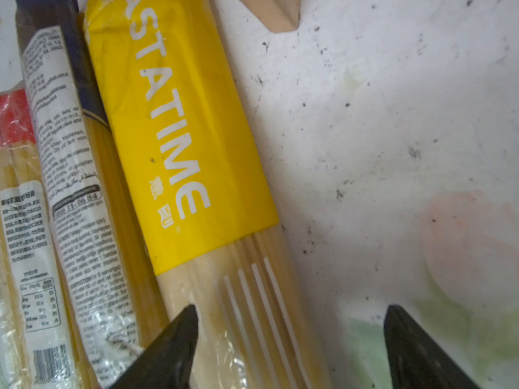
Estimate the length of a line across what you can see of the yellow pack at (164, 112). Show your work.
True size ≈ 6.5 cm
Opposite edges: (112, 129), (236, 90)
Size in the image = √((236 - 112)² + (129 - 90)²) = 130 px
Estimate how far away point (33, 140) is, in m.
0.180
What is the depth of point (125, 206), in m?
0.128
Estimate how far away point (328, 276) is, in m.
0.119
